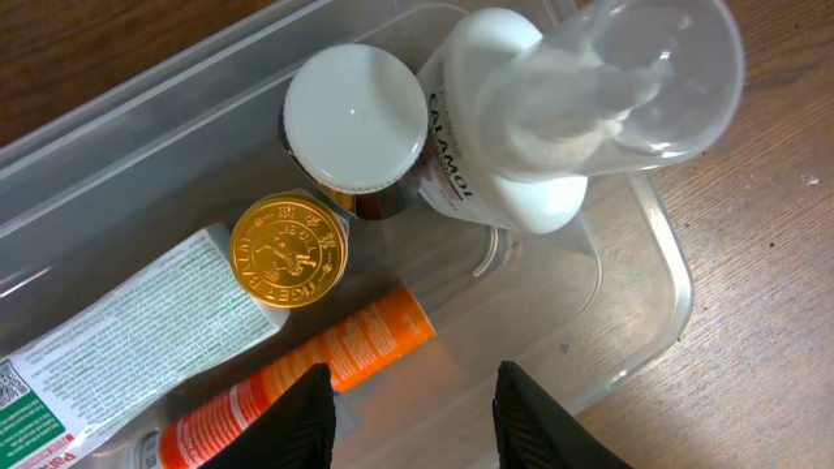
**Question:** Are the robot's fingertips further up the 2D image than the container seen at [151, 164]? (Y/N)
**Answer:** N.

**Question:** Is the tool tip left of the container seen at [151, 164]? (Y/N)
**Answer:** N.

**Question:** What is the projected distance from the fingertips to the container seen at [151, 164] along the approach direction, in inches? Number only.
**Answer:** 4.3

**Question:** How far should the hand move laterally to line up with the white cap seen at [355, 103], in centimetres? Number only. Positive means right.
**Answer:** -1.2

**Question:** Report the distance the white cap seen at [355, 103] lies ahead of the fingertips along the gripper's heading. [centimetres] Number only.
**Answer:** 1.6

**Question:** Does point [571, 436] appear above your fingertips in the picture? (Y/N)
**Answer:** N.

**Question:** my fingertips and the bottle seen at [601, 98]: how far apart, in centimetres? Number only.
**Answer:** 7.0

